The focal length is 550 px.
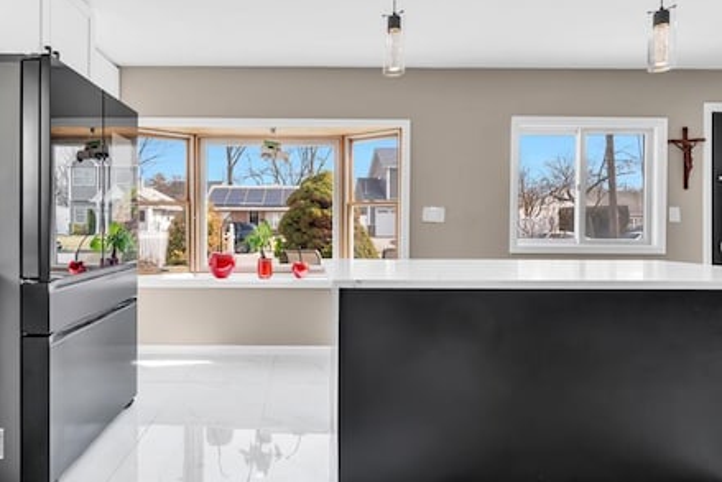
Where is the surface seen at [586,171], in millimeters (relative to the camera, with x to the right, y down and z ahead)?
(1862, -580, 4715)

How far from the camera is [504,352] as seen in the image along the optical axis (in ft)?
7.62

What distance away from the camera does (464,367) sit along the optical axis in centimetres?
231

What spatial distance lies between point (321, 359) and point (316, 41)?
7.99 feet

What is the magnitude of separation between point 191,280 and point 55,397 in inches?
82.2

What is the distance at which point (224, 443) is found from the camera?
2758mm

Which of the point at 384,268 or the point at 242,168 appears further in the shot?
the point at 242,168

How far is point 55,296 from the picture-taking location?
2.16 m

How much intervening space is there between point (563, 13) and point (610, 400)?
231 centimetres

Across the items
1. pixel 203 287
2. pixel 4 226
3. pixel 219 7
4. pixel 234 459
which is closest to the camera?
pixel 4 226

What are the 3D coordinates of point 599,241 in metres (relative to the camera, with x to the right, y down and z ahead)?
(1.96, 0.00, 4.71)

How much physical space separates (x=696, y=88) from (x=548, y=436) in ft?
12.1

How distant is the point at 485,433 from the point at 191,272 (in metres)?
3.08

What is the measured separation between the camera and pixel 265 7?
10.5ft

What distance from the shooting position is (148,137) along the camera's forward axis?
4.46m

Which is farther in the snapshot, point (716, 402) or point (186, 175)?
point (186, 175)

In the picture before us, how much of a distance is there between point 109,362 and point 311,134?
261cm

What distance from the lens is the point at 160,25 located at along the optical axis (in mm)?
3406

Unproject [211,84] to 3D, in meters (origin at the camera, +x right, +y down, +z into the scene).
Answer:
(-1.22, -1.27, 4.31)

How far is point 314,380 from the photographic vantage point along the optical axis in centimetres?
386

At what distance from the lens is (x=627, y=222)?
15.6ft

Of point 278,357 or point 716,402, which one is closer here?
point 716,402

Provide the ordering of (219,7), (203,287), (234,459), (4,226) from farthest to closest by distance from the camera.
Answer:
(203,287) → (219,7) → (234,459) → (4,226)
